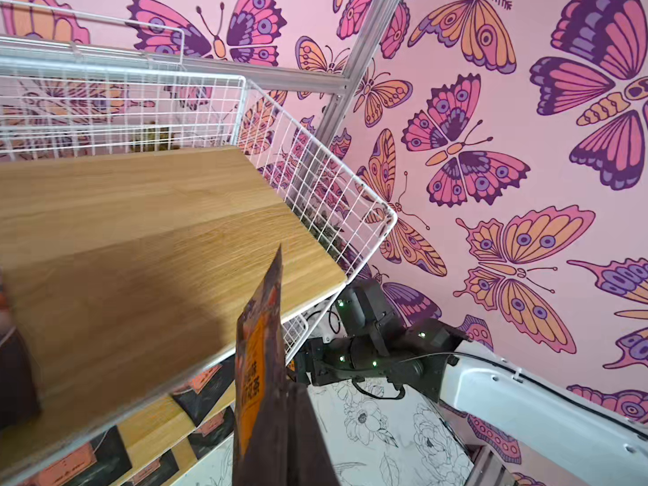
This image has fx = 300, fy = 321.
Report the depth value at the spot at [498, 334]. About 25.1 in
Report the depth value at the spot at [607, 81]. About 18.0 in
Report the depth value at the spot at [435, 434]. About 27.1 in
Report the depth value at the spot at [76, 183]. About 7.9 in
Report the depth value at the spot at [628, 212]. About 18.9 in
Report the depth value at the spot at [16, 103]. About 13.0 in
